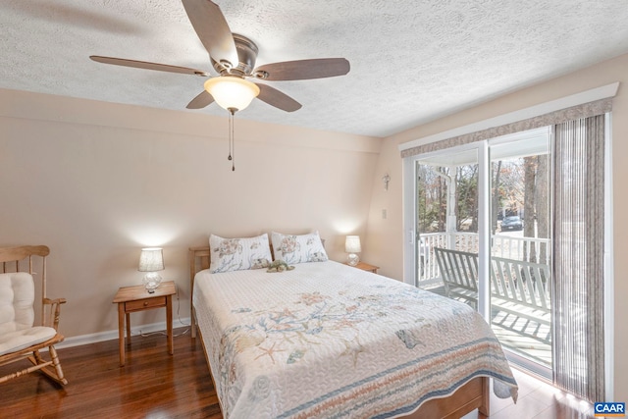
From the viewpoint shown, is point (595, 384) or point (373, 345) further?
point (595, 384)

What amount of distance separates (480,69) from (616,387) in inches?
94.3

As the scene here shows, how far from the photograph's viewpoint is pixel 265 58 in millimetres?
1860

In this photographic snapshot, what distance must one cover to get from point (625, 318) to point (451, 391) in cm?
130

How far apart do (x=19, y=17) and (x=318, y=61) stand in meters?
1.64

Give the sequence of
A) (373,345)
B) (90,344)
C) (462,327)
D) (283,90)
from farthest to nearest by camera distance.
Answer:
(90,344) > (283,90) > (462,327) > (373,345)

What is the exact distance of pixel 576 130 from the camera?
202 cm

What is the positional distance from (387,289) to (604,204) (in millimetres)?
1624

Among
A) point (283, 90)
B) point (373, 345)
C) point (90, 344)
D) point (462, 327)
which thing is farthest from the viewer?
point (90, 344)

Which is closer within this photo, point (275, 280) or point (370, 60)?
point (370, 60)

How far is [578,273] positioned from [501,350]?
33.5 inches

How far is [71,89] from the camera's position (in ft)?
7.81

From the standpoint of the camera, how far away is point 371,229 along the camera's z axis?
4.29m

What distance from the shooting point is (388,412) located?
1400mm

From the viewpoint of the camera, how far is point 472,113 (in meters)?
2.77

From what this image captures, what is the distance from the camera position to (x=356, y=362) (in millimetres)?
1375

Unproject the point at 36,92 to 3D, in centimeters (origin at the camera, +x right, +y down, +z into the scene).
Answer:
(-249, -105, 243)

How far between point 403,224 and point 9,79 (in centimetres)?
414

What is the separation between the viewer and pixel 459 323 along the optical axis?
176 cm

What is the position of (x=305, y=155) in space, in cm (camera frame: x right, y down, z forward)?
(-11, -74, 369)

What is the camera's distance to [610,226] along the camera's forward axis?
1869 millimetres

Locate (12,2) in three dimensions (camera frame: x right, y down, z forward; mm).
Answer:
(-1519, -1042, 1364)

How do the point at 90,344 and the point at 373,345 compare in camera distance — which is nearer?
the point at 373,345
